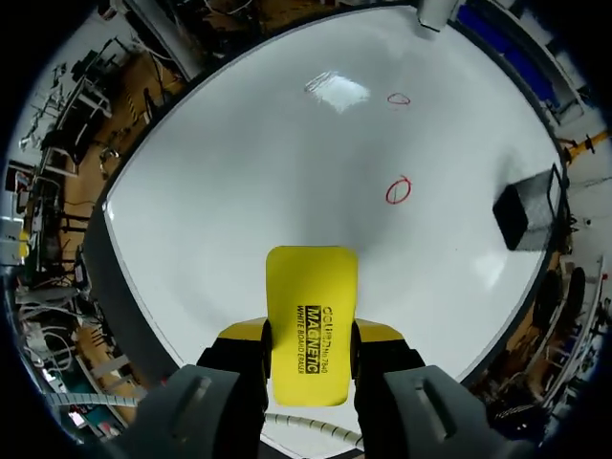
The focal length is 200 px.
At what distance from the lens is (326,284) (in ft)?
0.325

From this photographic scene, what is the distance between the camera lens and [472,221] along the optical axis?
0.182m

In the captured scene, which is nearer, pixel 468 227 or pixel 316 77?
pixel 468 227

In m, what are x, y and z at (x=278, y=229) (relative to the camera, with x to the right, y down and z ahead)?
(-0.031, -0.005, 0.194)

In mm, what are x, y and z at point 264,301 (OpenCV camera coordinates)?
(-47, 68, 191)

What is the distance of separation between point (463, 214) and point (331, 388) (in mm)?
218

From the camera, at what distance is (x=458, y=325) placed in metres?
0.176

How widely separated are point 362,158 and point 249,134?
5.09 inches

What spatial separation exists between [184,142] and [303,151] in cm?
16.5

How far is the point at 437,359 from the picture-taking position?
0.175 meters

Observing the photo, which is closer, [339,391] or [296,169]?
[339,391]

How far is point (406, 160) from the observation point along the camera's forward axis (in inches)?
7.48

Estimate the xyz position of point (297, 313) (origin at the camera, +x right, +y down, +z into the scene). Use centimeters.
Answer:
(-0.7, 3.9, 9.5)

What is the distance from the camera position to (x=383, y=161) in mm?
192

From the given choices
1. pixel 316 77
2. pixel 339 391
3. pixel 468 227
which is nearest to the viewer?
pixel 339 391

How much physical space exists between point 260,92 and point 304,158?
0.390ft

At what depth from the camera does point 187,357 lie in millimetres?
194

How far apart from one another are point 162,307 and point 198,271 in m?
0.089

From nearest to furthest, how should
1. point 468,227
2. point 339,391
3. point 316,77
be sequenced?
point 339,391
point 468,227
point 316,77

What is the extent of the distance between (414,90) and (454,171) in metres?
0.124

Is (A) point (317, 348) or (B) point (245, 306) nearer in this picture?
(A) point (317, 348)

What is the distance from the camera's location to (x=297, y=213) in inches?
7.64

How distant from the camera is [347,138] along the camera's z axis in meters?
0.195
